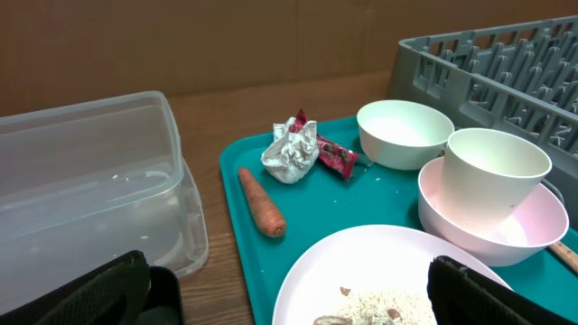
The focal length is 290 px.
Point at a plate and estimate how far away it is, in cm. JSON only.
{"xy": [370, 257], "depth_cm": 26.4}
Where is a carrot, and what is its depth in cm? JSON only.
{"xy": [267, 217], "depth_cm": 28.9}
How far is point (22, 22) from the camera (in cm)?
46.0
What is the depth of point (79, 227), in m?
0.203
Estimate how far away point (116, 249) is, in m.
0.230
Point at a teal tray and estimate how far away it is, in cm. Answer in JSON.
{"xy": [326, 204], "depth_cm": 33.3}
